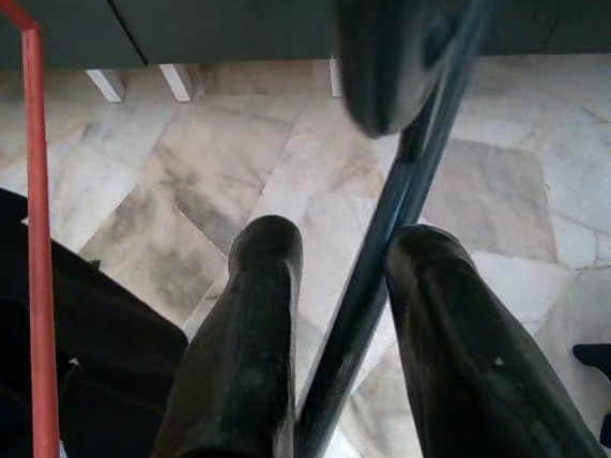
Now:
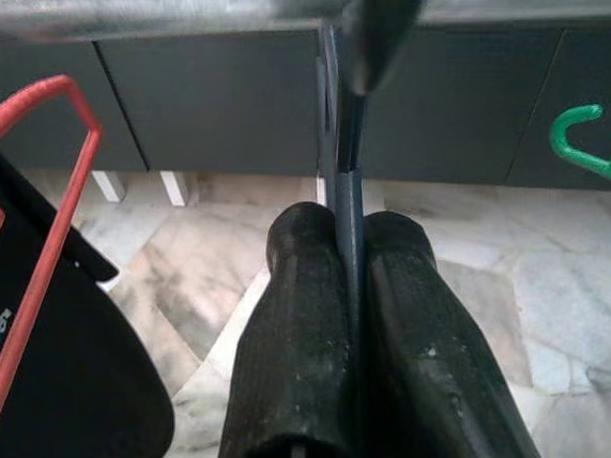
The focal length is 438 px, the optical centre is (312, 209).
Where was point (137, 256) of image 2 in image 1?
[149, 158]
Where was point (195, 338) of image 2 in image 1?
[219, 236]
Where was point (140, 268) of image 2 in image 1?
[154, 170]
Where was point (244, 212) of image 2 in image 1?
[254, 103]
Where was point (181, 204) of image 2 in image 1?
[186, 99]
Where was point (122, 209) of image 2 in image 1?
[125, 109]
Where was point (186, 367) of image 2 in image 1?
[214, 264]
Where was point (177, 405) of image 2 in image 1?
[211, 299]
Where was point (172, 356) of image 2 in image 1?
[200, 255]
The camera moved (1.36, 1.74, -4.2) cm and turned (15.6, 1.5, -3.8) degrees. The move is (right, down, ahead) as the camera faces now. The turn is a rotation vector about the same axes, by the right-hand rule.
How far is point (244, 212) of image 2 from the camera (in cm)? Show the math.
Match in image 1: (254, 103)
Lens distortion: small
Corrected for the turn = (254, 103) rotated by (-15.6, -1.5, 3.8) degrees = (247, 220)
Shift in y = 220 - 212 = 8 px, too small to triangulate
Depth by eye: about 112.2 cm
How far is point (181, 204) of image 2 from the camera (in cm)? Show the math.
Match in image 1: (186, 99)
Lens distortion: small
Corrected for the turn = (186, 99) rotated by (-15.6, -1.5, 3.8) degrees = (181, 212)
Shift in y = 212 - 204 = 8 px, too small to triangulate
Depth by eye: about 113.8 cm
